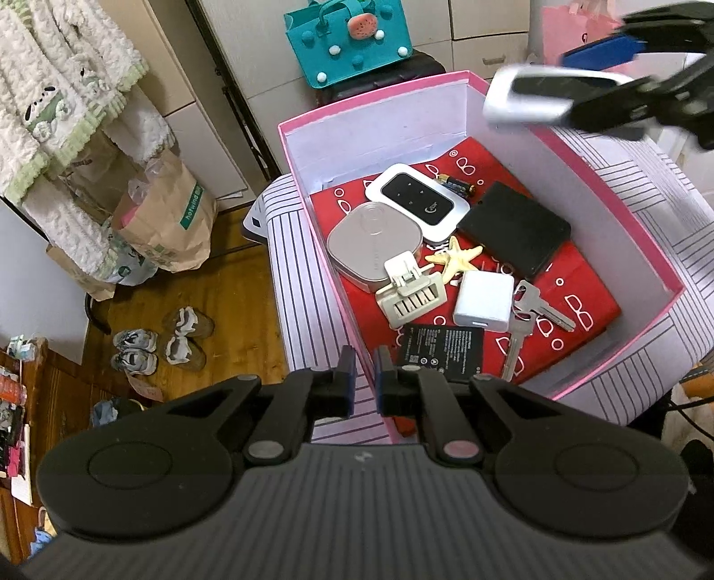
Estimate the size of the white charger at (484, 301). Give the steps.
Physical size ≈ 4.3 cm
Opposite edges: (480, 327), (489, 271)
Size in the image = √((489 − 480)² + (327 − 271)²) = 57 px
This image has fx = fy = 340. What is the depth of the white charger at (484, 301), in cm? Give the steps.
Depth = focal length × physical size ÷ size in the image = 340 × 4.3 ÷ 57 = 25.6 cm
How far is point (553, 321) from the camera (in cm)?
22.4
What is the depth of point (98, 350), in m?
1.081
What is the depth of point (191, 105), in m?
0.910
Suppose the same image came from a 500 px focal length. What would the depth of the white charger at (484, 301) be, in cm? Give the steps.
Depth = focal length × physical size ÷ size in the image = 500 × 4.3 ÷ 57 = 37.7 cm
